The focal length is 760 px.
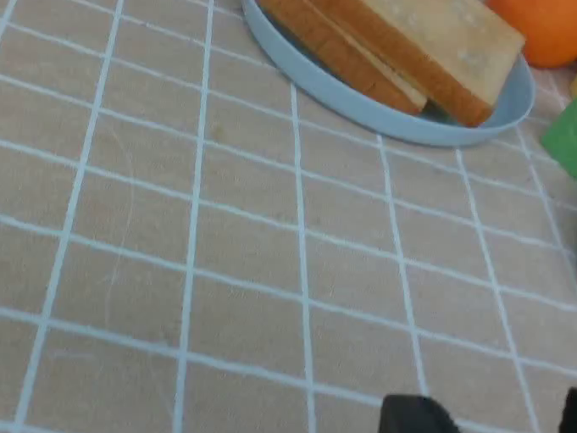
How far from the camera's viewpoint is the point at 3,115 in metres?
0.315

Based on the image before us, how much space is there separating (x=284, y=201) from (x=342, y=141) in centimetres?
8.1

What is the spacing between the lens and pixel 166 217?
0.320 m

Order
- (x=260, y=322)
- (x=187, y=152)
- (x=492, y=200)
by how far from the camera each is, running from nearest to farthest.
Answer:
(x=260, y=322), (x=187, y=152), (x=492, y=200)

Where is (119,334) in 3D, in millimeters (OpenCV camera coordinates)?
(-58, 41, 260)

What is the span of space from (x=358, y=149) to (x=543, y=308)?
0.419 ft

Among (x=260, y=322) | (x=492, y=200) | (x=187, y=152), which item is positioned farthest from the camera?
(x=492, y=200)

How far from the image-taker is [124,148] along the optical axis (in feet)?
1.113

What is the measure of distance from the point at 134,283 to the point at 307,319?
0.249 feet

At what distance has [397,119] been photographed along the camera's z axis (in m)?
0.417

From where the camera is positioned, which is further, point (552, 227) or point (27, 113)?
point (552, 227)

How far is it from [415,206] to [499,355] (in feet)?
0.322

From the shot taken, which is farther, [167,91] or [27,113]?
[167,91]

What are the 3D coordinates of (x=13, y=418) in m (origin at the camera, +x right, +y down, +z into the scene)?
(-0.081, 0.059, 0.216)

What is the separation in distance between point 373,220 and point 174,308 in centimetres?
14.6

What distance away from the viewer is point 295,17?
1.413 ft

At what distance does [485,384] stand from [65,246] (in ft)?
0.624

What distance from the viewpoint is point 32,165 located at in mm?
301

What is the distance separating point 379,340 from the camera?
0.329 meters

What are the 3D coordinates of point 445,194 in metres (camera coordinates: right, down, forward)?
(0.088, -0.012, 0.450)

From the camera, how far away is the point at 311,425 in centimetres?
27.4

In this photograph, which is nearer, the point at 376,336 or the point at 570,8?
the point at 376,336

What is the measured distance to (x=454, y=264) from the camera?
404mm
